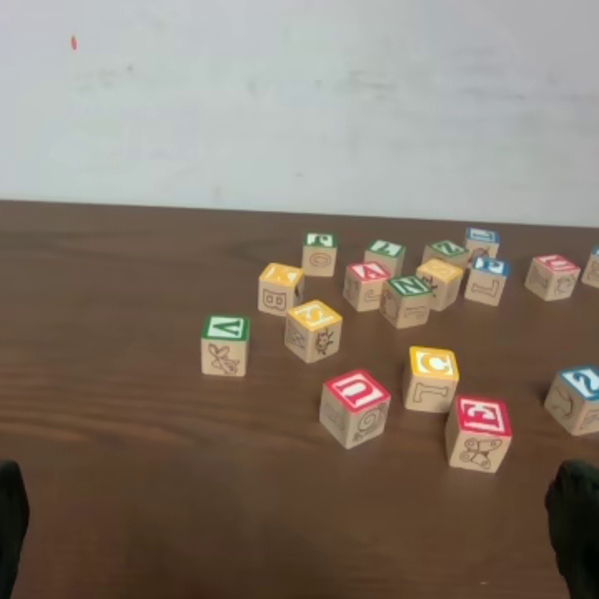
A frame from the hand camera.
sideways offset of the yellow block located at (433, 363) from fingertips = Right by 0.10 meters.
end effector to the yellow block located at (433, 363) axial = 0.23 meters.
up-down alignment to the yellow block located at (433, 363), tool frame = Down by 0.12 meters.
